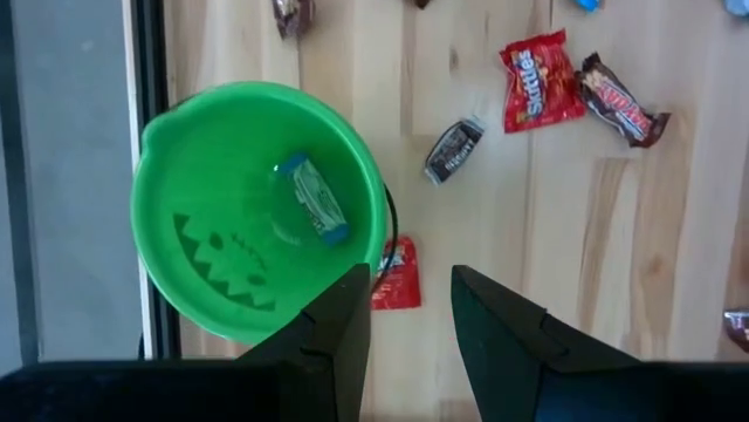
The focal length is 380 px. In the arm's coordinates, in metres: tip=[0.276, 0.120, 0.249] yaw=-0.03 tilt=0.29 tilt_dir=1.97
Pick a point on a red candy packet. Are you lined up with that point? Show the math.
Red candy packet: pixel (544, 103)
Going straight down, the gripper lands at: (422, 211)
Offset right in the image ≈ 0.107 m
Offset up in the image ≈ 0.096 m
Image right, in the arm's axes = (cos(yaw), sin(yaw)) = (cos(-0.03), sin(-0.03)) = (1.000, -0.030)
Image up, in the arm's axes = (-sin(yaw), cos(yaw)) = (0.030, 1.000)
Move = offset right * image right + offset up * image up = 0.107 * (1.000, -0.030) + 0.096 * (0.030, 1.000) = (0.110, 0.093) m
Goal = tip + move = (0.276, 0.120) + (0.110, 0.093) = (0.386, 0.213) m
Distance to move = sqrt(0.110^2 + 0.093^2) = 0.144 m
Lined up (within 0.02 m)? 0.144 >= 0.02, so no
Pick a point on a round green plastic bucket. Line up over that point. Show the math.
Round green plastic bucket: pixel (238, 257)
Going straight down, the gripper lands at: (422, 211)
Offset right in the image ≈ -0.154 m
Offset up in the image ≈ -0.036 m
Image right, in the arm's axes = (cos(yaw), sin(yaw)) = (cos(-0.03), sin(-0.03)) = (1.000, -0.030)
Image up, in the arm's axes = (-sin(yaw), cos(yaw)) = (0.030, 1.000)
Move = offset right * image right + offset up * image up = -0.154 * (1.000, -0.030) + (-0.036) * (0.030, 1.000) = (-0.155, -0.031) m
Goal = tip + move = (0.276, 0.120) + (-0.155, -0.031) = (0.121, 0.089) m
Distance to move = sqrt((-0.155)^2 + (-0.031)^2) = 0.158 m
Already lined up (within 0.02 m)? 0.158 >= 0.02, so no
